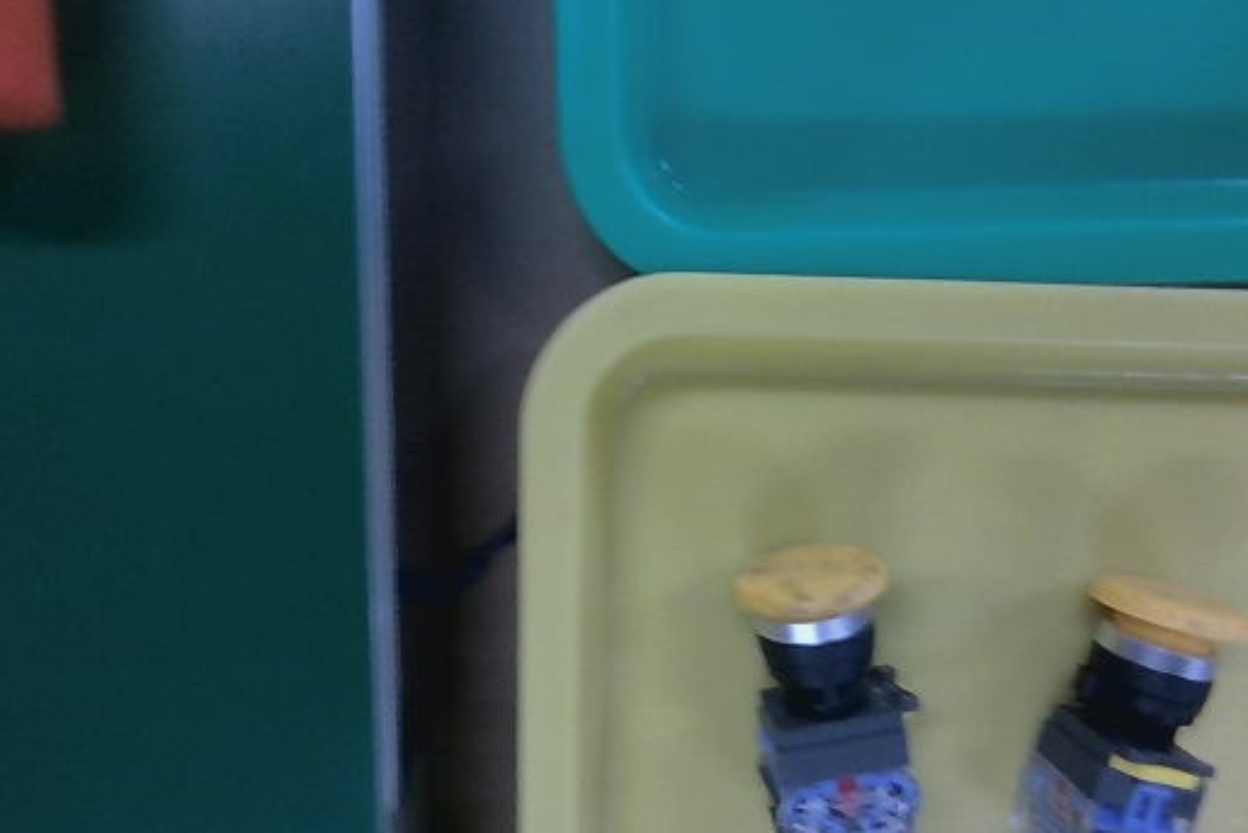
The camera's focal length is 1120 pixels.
Input: Starting at the middle of the photo, does the path to the yellow-capped button @ (814, 581) head away from or towards the left border?
Output: away from
Input: To centre the yellow-capped button @ (814, 581) by trimming the frame, which side should I trim, left or right?
Output: left
